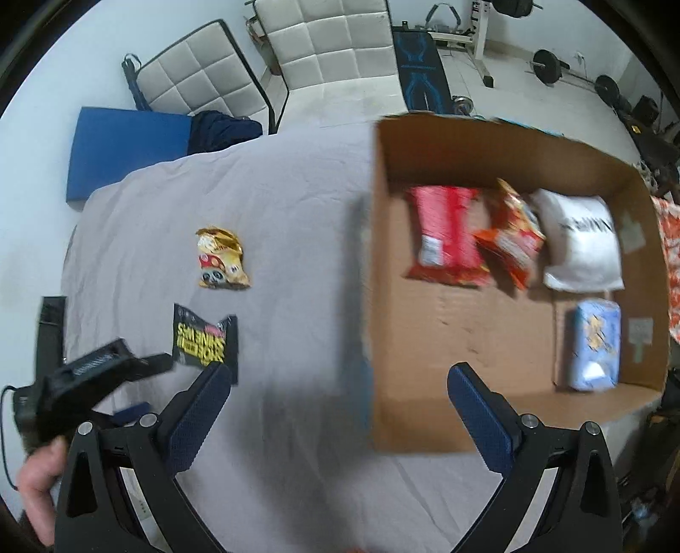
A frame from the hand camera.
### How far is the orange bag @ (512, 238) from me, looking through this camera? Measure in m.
I'd say 0.204 m.

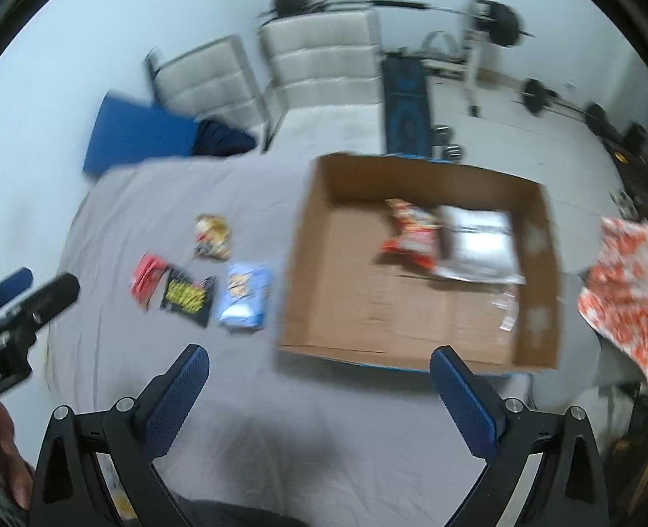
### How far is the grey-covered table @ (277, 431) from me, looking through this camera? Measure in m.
I'd say 0.330 m.

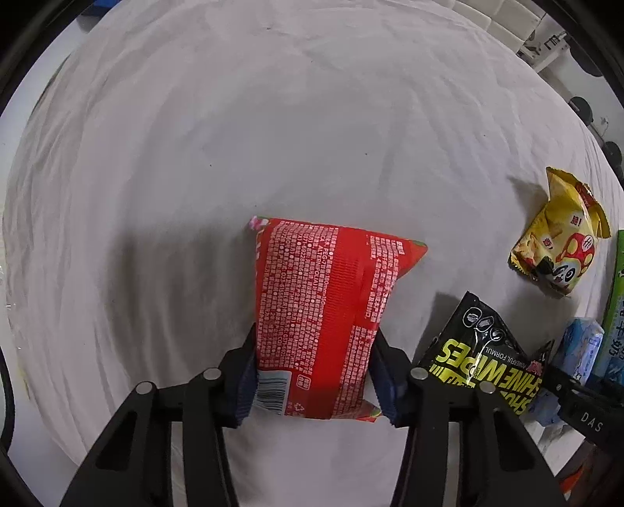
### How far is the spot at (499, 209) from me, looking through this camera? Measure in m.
I'd say 0.106 m.

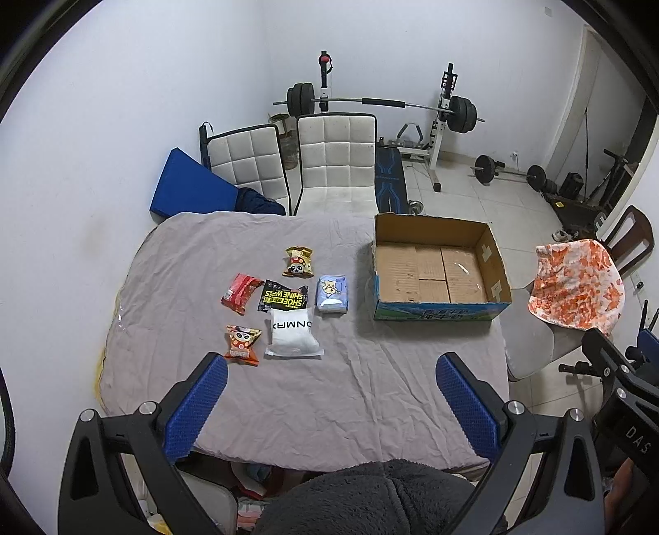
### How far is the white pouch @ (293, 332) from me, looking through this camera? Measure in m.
I'd say 0.533 m.

